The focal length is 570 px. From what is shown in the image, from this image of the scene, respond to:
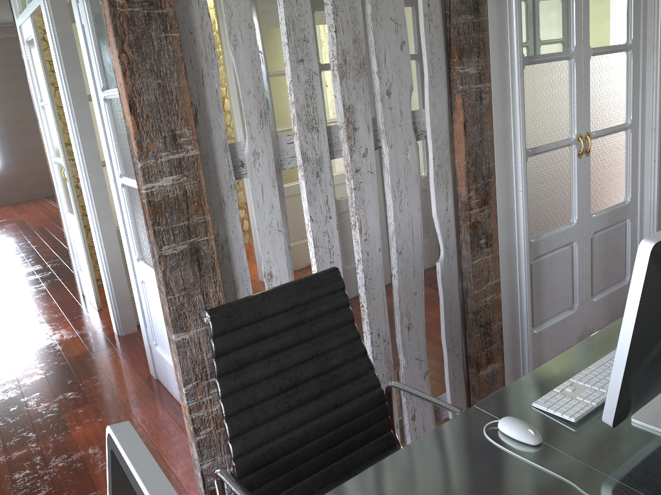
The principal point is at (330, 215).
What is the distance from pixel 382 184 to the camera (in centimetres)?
414

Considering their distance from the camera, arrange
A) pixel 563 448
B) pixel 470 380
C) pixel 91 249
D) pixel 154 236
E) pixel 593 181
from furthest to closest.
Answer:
pixel 91 249 → pixel 593 181 → pixel 470 380 → pixel 154 236 → pixel 563 448

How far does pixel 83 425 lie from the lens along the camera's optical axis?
113 inches

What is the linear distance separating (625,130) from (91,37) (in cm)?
279

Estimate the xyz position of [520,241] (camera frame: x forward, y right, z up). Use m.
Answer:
(2.57, 0.85, -0.12)

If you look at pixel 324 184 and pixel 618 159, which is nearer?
pixel 324 184

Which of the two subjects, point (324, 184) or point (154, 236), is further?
point (324, 184)

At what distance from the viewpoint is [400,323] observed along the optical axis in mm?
2286

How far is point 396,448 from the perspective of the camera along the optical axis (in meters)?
1.72

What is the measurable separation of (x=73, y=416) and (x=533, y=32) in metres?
2.94

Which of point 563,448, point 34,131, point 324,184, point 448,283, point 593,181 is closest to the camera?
point 563,448

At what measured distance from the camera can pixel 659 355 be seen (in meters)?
1.14

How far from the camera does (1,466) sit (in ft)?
8.63

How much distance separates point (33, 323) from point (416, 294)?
10.9 feet

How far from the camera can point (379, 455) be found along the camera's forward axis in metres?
1.70

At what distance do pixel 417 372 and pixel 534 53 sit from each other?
58.9 inches

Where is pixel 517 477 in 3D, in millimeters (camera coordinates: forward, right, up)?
(1160, 379, -533)

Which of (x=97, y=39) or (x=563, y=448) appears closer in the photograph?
(x=563, y=448)

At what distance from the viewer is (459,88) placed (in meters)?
2.24

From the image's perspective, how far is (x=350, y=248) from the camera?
13.3ft

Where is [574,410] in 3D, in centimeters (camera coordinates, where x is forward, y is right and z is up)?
(133, 57, -45)

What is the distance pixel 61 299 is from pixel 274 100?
3515 mm

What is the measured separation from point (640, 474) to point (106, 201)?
3.38m
